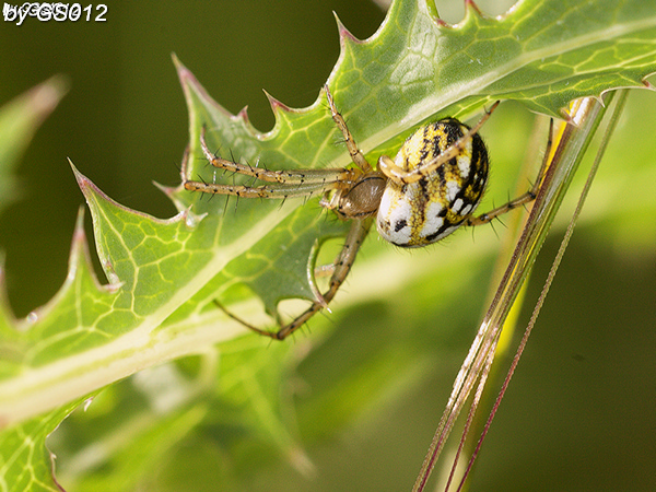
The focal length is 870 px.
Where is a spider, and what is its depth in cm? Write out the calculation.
Position in the image: (381, 194)
Edges: (190, 190), (541, 171)
Span in pixels = √((541 − 190)² + (190 − 171)²) = 352 px
Physical span ≈ 1.4 cm
Depth = focal length × physical span ÷ span in pixels = 870 × 1.4 ÷ 352 = 3.5 cm
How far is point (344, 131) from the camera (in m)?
0.033
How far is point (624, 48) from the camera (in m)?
0.029
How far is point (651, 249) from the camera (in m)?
0.049
